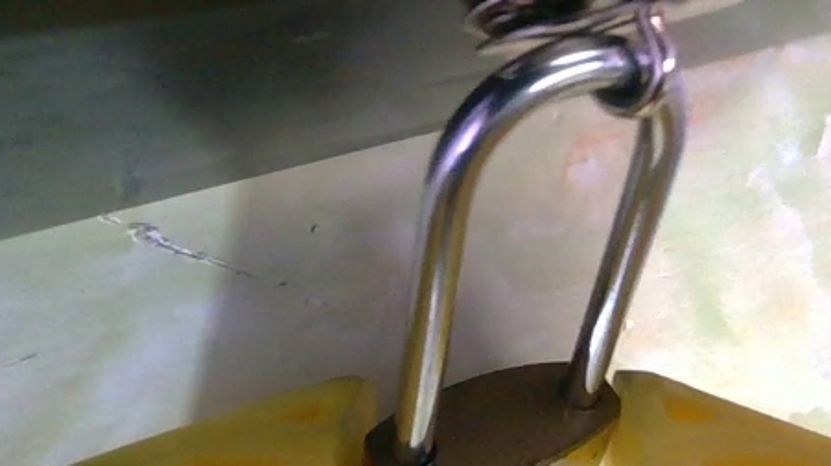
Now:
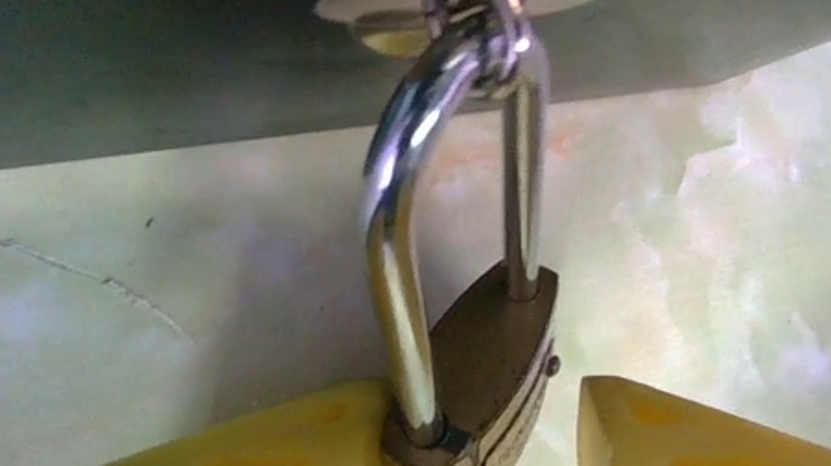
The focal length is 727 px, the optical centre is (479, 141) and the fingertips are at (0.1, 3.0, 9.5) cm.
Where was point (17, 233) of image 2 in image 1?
[207, 246]
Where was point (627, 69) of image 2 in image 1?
[759, 32]
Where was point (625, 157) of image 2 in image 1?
[759, 120]
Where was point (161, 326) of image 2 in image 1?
[328, 321]
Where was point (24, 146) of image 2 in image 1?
[206, 173]
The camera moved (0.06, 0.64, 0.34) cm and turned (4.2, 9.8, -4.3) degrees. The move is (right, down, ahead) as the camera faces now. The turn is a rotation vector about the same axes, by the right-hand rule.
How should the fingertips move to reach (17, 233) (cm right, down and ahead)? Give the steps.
Match in image 1: (207, 246)
Lens distortion: small
Without the rotation = (207, 246) rotated by (-4.2, -9.8, 4.3) degrees = (39, 285)
Parallax in y = 285 - 233 = 52 px
Pixels from centre = 285 - 141 = 144 px
Depth = (focal length * move down - pixels from centre * move ahead) / parallax = (727 * 0.64 - 144 * 0.34) / 52 = (465.28 - 48.96) / 52 = 416.32 / 52 = 8.0 cm
Right of the camera = (x - centre x) * depth / focal length = (17 - 479) * 8.0 / 727 = -5.1 cm
Down from the camera = (y - centre y) * depth / focal length = (233 - 141) * 8.0 / 727 = 1.0 cm
From the fingertips = (right, down, depth) - fingertips = (-5.1, 1.0, 8.0) - (0.1, 3.0, 9.5) = (-5.2, -2.0, -1.5) cm
Between the fingers? no
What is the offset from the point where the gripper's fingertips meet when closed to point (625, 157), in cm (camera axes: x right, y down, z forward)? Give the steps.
Match in image 1: (759, 120)
Lens distortion: small
Without the rotation = (759, 120) rotated by (-4.2, -9.8, 4.3) degrees = (623, 189)
Parallax in y = 189 - 157 = 32 px
Pixels from centre = 189 - 141 = 48 px
Depth = (focal length * move down - pixels from centre * move ahead) / parallax = (727 * 0.64 - 48 * 0.34) / 32 = (465.28 - 16.32) / 32 = 448.96 / 32 = 14.0 cm
Right of the camera = (x - centre x) * depth / focal length = (625 - 479) * 14.0 / 727 = 2.8 cm
Down from the camera = (y - centre y) * depth / focal length = (157 - 141) * 14.0 / 727 = 0.3 cm
From the fingertips = (right, down, depth) - fingertips = (2.8, 0.3, 14.0) - (0.1, 3.0, 9.5) = (2.7, -2.7, 4.5) cm
Between the fingers? no
